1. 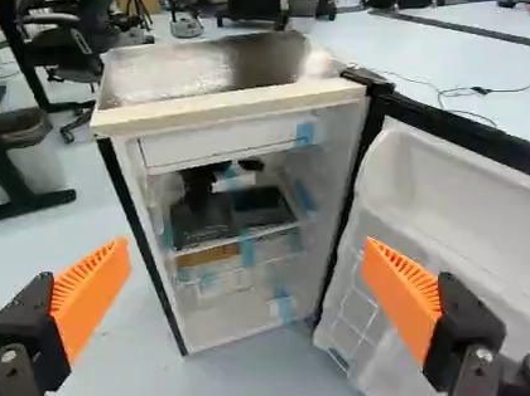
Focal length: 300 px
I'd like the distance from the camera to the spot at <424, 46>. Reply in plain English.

The camera sees the spot at <424, 46> at a depth of 341.2 cm.

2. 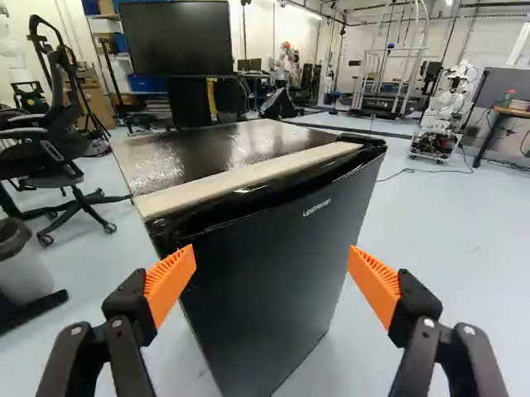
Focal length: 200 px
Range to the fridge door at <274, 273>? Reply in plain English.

Relative to the camera, the fridge door at <274, 273> sits at a depth of 33.3 cm.

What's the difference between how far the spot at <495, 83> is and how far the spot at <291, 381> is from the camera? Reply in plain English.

Along the viewing axis, the spot at <495, 83> lies beyond the spot at <291, 381> by 174.6 cm.

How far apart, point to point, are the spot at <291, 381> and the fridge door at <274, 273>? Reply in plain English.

In the real scene, the spot at <291, 381> and the fridge door at <274, 273> are separated by 62.5 cm, point to point.

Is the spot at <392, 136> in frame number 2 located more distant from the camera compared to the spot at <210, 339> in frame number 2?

yes

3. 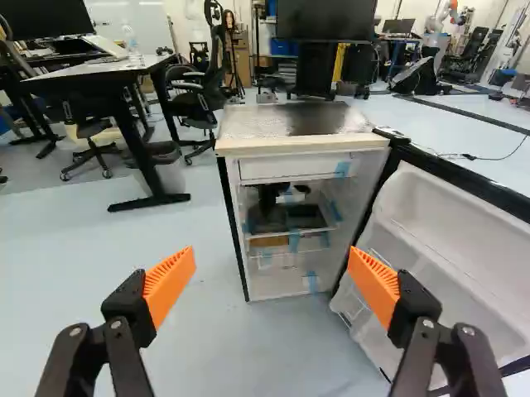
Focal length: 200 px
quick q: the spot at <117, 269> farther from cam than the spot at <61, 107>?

no

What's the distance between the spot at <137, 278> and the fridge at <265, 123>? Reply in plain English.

The real-world distance between the spot at <137, 278> and the fridge at <265, 123> is approximately 53.4 cm.

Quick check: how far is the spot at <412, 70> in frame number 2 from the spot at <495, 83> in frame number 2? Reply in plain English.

The distance of the spot at <412, 70> in frame number 2 from the spot at <495, 83> in frame number 2 is about 393.7 cm.

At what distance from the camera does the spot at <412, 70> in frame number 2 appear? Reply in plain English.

The spot at <412, 70> in frame number 2 appears at a camera distance of 548.2 cm.

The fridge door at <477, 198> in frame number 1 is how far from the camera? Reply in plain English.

The range from the camera to the fridge door at <477, 198> in frame number 1 is 42.9 cm.

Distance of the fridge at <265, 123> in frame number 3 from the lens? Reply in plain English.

The distance between the lens and the fridge at <265, 123> in frame number 3 is 57.2 cm.

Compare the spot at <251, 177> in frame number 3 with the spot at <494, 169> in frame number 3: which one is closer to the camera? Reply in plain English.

Weighing the spot at <251, 177> in frame number 3 against the spot at <494, 169> in frame number 3 for camera distance, the nearer is the spot at <251, 177> in frame number 3.

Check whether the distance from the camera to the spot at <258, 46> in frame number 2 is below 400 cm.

no

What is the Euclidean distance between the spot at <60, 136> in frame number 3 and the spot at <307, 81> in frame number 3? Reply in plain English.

The real-world distance between the spot at <60, 136> in frame number 3 and the spot at <307, 81> in frame number 3 is approximately 393.2 cm.

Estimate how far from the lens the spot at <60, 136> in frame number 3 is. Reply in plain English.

The image puts the spot at <60, 136> in frame number 3 at a depth of 253.7 cm.

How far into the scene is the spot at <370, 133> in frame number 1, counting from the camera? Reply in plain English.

The distance from the camera to the spot at <370, 133> in frame number 1 comes out to 52.9 cm.

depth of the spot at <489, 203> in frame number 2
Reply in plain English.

Seen from the camera, the spot at <489, 203> in frame number 2 lies at a depth of 185.0 cm.

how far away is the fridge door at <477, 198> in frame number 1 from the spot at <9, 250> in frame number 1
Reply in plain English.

The spot at <9, 250> in frame number 1 and the fridge door at <477, 198> in frame number 1 sit about 154.9 cm from each other.

